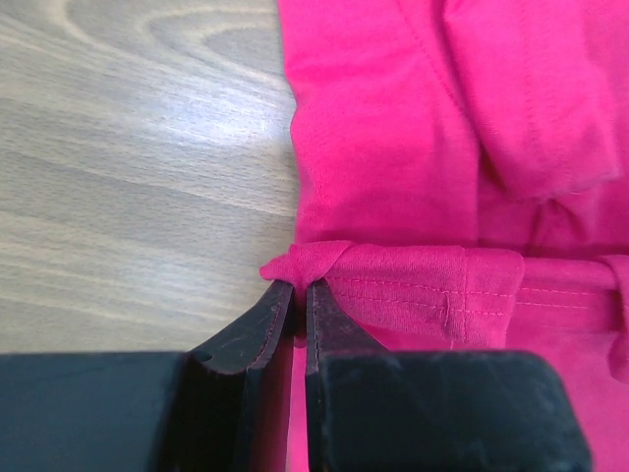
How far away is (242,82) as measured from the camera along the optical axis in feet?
0.532

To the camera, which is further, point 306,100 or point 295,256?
point 306,100

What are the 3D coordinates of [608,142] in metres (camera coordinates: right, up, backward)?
(0.100, 0.034, -0.131)

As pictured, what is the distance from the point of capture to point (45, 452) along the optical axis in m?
0.034

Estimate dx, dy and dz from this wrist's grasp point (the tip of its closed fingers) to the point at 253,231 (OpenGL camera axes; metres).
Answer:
(-0.023, 0.021, -0.026)

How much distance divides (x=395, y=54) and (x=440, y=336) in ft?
0.360

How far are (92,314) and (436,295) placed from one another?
15.8 centimetres

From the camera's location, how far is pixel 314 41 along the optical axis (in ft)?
0.500

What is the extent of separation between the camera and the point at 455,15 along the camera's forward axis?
141 mm

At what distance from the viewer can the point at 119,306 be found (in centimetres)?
18.2

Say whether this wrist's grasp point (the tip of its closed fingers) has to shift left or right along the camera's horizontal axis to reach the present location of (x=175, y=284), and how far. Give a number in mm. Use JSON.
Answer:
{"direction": "left", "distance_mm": 61}

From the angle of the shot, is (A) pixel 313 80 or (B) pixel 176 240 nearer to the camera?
(A) pixel 313 80

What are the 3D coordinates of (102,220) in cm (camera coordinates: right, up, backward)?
(-9.8, 0.9, -17.3)

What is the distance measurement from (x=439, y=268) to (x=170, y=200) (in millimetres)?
118

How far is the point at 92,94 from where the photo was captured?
0.162 m

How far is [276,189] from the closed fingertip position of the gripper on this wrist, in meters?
0.047

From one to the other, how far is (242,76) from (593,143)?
0.444 ft

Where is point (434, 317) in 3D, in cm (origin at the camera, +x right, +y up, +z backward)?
(4.1, -2.7, -13.5)

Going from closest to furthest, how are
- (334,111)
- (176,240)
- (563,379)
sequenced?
1. (563,379)
2. (334,111)
3. (176,240)

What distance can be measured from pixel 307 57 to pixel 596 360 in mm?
149

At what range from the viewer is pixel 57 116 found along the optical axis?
0.164 metres

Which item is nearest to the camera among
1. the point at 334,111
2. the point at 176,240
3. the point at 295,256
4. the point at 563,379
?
the point at 563,379

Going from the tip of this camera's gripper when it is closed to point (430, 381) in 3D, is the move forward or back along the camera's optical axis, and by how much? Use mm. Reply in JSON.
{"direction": "back", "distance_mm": 110}

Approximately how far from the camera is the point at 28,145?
0.166 meters

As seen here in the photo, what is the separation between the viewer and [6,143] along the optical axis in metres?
0.165

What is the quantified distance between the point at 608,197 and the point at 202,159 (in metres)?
0.176

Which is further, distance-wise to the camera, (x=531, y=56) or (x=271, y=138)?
(x=271, y=138)
